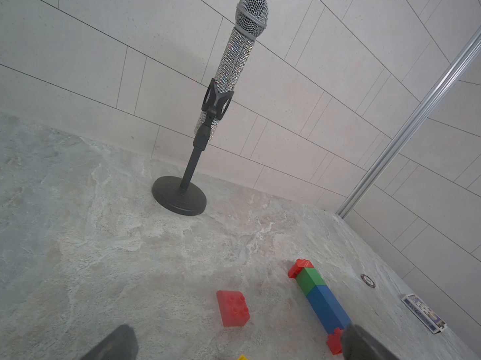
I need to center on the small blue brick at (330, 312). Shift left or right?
right
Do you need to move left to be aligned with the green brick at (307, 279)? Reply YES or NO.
NO
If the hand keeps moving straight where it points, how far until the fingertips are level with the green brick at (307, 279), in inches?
about 9.5 in
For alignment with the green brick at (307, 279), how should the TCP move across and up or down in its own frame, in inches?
4.8 in right, 8.2 in down
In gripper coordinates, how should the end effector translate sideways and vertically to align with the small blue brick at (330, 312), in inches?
5.7 in right, 8.6 in down
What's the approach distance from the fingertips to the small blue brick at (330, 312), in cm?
about 18.5 cm
